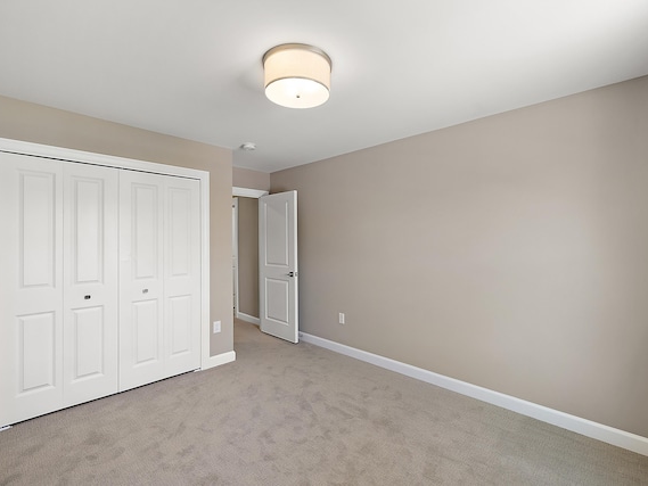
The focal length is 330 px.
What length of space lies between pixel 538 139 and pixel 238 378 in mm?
3319

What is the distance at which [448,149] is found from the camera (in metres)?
2.98

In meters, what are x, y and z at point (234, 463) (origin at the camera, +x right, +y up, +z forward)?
(-0.54, -1.33, 1.98)

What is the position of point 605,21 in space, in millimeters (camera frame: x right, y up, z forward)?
(1346, 1062, 1538)

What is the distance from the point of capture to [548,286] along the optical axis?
7.93ft

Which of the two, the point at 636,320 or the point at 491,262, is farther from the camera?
the point at 491,262

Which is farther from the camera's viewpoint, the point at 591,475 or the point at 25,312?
the point at 25,312

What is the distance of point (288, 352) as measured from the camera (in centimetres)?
394

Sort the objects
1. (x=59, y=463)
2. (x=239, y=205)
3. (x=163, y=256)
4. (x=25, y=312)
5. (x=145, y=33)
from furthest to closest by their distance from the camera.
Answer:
(x=239, y=205) > (x=163, y=256) > (x=25, y=312) > (x=59, y=463) > (x=145, y=33)

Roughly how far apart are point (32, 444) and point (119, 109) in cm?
243

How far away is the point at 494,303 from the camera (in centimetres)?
269

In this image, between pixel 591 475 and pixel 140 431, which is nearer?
pixel 591 475

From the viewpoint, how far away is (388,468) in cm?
193

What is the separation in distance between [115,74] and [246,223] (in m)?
3.55

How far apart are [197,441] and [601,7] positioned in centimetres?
326

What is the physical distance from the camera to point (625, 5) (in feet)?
4.69

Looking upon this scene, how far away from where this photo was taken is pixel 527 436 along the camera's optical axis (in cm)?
223

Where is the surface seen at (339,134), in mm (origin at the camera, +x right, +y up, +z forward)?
(160, 1067, 3221)

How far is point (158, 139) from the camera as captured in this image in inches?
125

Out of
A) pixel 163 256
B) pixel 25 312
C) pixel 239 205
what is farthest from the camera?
pixel 239 205

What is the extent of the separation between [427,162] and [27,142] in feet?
10.7

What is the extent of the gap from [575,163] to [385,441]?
7.68 feet

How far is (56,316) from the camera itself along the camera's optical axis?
102 inches
